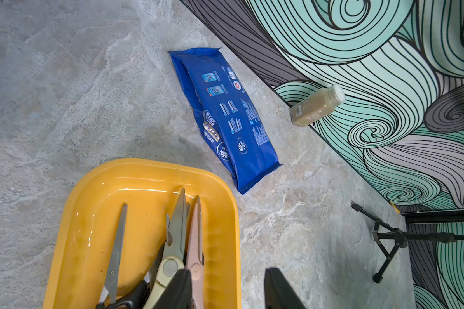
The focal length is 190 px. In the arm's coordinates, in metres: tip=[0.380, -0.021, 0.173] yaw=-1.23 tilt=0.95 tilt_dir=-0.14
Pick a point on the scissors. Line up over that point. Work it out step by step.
Scissors: at (171, 264)
Going straight down, the gripper lands at: (157, 257)
Offset right in the image: about 0.011 m
Offset up in the image: about -0.006 m
Image right, in the arm's axes = (cos(yaw), sin(yaw)) = (cos(-1.23), sin(-1.23)) = (0.334, -0.942)
Image up, in the arm's axes = (-sin(yaw), cos(yaw)) = (0.942, 0.334)
Move = offset right * image right + offset up * image up = 0.011 * (0.334, -0.942) + (-0.006) * (0.942, 0.334) = (-0.002, -0.012) m
Target = tip + move = (0.380, -0.021) + (-0.002, -0.012) = (0.378, -0.033) m
Length of the move = sqrt((-0.002)^2 + (-0.012)^2) = 0.012 m
Lined up before moving (within 0.02 m)? 0.012 < 0.02, so yes
